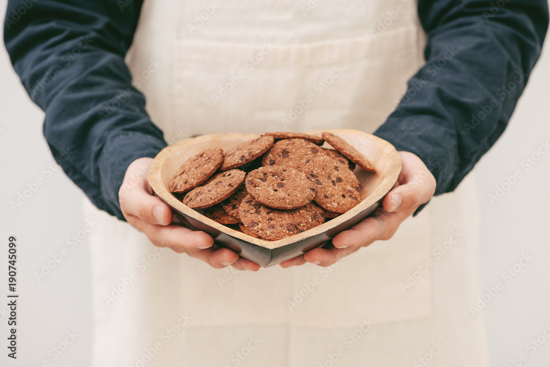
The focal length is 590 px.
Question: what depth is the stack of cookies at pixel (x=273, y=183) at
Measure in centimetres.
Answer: 55.8 centimetres

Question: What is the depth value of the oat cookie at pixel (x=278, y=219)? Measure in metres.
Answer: 0.534 metres

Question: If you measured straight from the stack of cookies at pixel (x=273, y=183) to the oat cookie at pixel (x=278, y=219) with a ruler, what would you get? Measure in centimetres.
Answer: 4.1 centimetres

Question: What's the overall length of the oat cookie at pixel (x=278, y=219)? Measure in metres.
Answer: 0.076 metres

